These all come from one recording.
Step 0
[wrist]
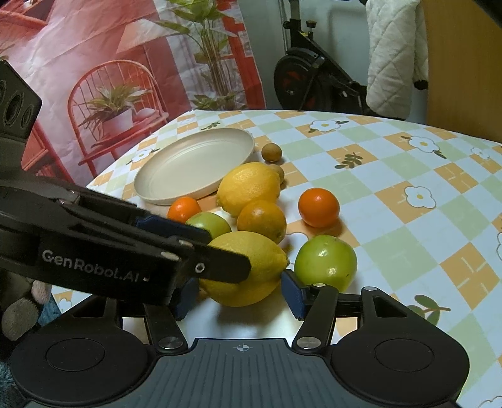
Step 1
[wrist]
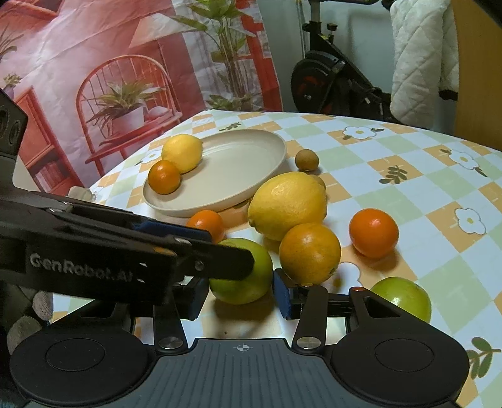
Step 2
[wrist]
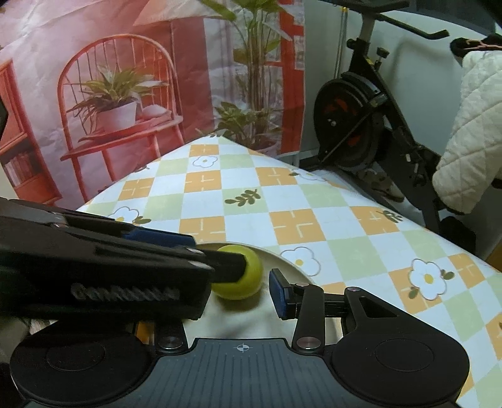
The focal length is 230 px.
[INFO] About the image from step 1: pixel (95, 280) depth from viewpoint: 6 centimeters
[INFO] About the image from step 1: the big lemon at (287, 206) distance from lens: 17 centimeters
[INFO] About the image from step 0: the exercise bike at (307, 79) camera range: 102 centimeters
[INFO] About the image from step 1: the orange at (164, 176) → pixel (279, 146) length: 15 centimeters
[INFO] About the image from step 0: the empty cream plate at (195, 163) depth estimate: 37 centimeters
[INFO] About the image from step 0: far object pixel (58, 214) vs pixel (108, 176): pixel (108, 176)
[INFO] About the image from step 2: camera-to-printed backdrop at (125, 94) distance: 61 centimeters
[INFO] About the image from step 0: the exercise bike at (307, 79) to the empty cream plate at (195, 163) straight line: 101 centimeters
